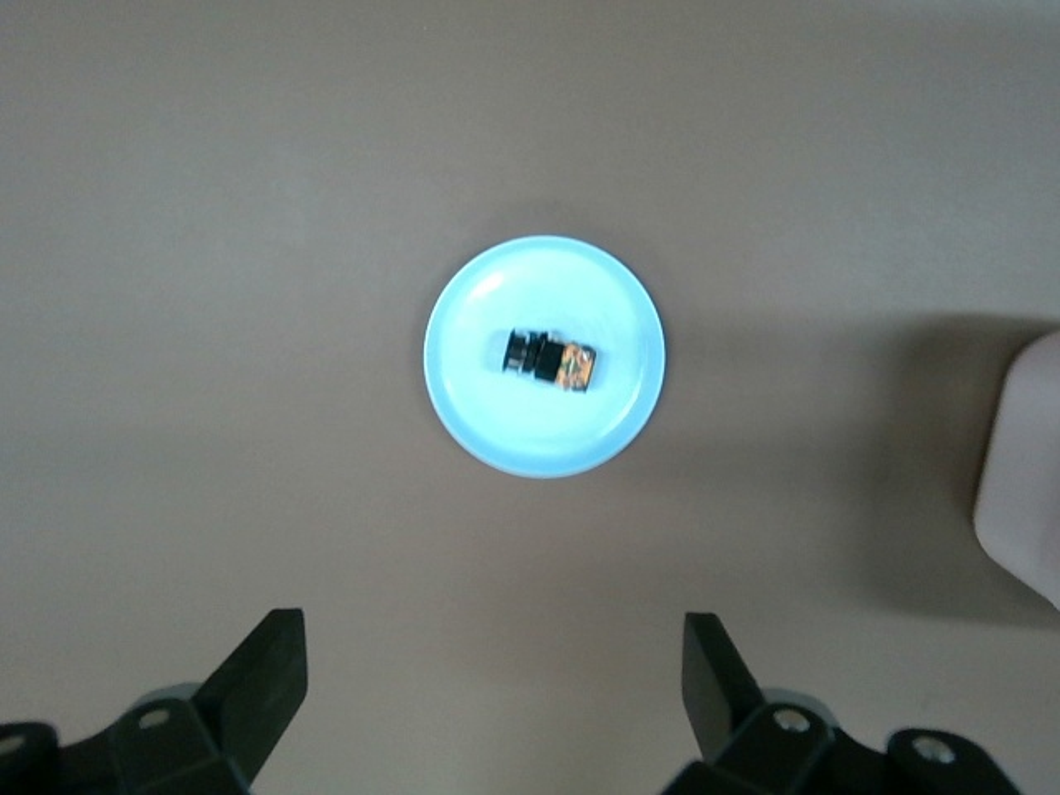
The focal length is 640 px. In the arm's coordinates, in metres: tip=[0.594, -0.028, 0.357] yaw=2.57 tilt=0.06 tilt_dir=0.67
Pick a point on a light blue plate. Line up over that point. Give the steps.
Light blue plate: pixel (532, 429)
Spot straight below the gripper: (530, 419)
Error right in the picture ≈ 0.000 m
Error up in the picture ≈ -0.008 m
Picture right, in the arm's axes = (cos(yaw), sin(yaw)) = (cos(2.57), sin(2.57)) = (-0.841, 0.541)
Picture up, in the arm's axes = (-sin(yaw), cos(yaw)) = (-0.541, -0.841)
Move = error right × picture right + error up × picture up = 0.000 × (-0.841, 0.541) + (-0.008) × (-0.541, -0.841) = (0.004, 0.007) m
Target = tip + move = (0.594, -0.028) + (0.004, 0.007) = (0.598, -0.021) m
Length of the move = √(0.004² + 0.007²) = 0.008 m
Lined up before moving (within 0.02 m)? 0.008 < 0.02, so yes
